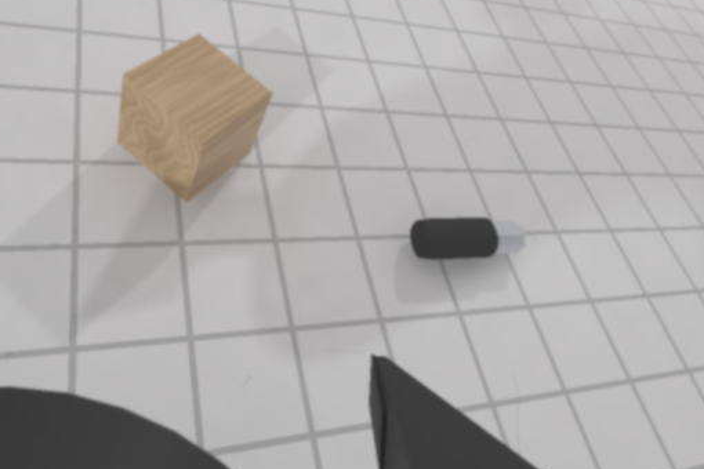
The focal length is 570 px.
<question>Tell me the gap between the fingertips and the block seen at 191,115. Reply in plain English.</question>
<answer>Looks like 3.2 inches.</answer>
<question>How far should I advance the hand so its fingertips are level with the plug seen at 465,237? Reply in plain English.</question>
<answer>Estimated 3.6 inches.</answer>
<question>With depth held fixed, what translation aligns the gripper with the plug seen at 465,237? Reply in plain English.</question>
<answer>The move is 3.4 inches to the right and 0.2 inches up.</answer>
